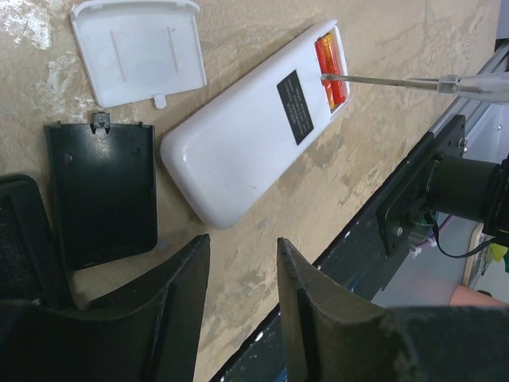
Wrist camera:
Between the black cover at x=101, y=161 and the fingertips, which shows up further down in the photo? the fingertips
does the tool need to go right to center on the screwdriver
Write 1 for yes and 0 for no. 1
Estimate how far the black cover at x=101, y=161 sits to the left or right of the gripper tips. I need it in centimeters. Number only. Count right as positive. -5.3
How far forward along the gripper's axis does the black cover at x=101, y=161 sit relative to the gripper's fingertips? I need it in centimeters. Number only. 0.9
